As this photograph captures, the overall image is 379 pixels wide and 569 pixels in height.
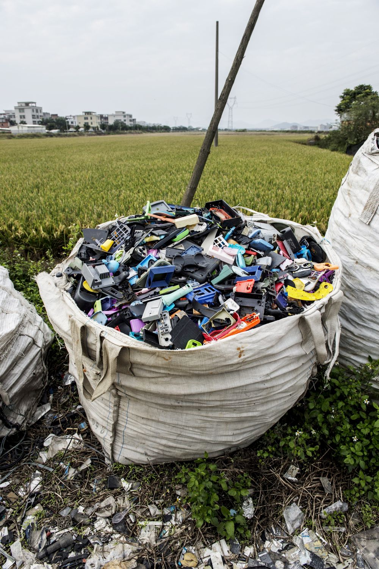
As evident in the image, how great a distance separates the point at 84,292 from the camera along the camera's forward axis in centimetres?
174

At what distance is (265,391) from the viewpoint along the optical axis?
1.43 meters

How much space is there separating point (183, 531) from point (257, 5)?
310 cm

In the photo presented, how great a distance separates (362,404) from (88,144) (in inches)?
912

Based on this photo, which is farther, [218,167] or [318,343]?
[218,167]

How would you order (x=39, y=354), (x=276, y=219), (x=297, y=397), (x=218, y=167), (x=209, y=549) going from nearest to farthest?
(x=209, y=549), (x=297, y=397), (x=39, y=354), (x=276, y=219), (x=218, y=167)

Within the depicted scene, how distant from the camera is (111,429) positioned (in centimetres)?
159

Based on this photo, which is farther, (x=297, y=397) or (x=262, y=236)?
(x=262, y=236)

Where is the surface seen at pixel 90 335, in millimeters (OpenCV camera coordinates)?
(-417, 214, 1415)

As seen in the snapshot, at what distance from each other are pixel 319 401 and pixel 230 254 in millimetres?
910

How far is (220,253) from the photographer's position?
1885mm

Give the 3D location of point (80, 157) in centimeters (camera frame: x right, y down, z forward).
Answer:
(-405, -473, 1250)

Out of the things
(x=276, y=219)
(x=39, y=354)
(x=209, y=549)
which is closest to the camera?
(x=209, y=549)

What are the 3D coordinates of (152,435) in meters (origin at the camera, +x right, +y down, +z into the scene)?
(-0.17, 0.69, 1.52)

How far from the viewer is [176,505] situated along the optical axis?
1464mm

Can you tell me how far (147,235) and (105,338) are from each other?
90 cm

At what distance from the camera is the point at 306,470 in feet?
5.22

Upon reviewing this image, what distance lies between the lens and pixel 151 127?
74.2 metres

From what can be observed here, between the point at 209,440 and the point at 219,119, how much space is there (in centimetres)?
235

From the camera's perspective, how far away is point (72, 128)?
78750 mm

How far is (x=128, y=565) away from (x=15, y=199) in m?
5.30

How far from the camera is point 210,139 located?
2641 mm

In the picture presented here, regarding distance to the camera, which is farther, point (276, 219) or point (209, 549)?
point (276, 219)
